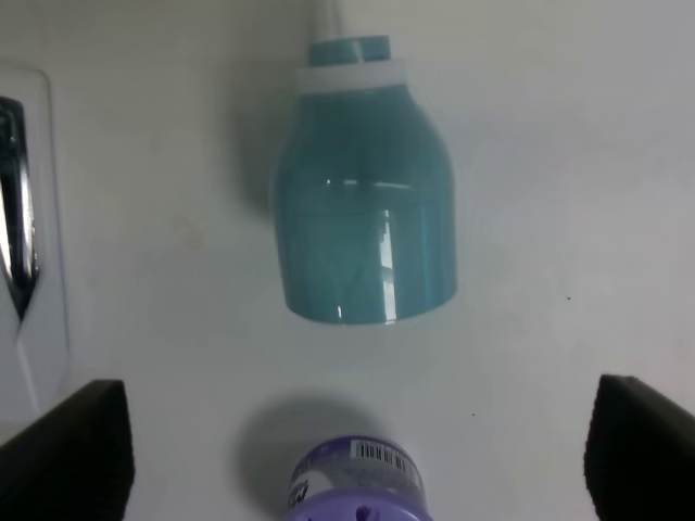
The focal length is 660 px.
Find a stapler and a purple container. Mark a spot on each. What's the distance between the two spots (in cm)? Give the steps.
Stapler: at (28, 294), depth ≈ 26.8 cm
Purple container: at (353, 478), depth ≈ 27.1 cm
Difference in the image plane ≈ 15.0 cm
Depth difference = 27.1 − 26.8 = 0.3 cm
Total distance = √(difference in the image plane² + depth difference²) = √(15.0² + 0.3²) = 15.0 cm
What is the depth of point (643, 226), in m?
0.284
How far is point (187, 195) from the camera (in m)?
0.280
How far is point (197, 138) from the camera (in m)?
0.274
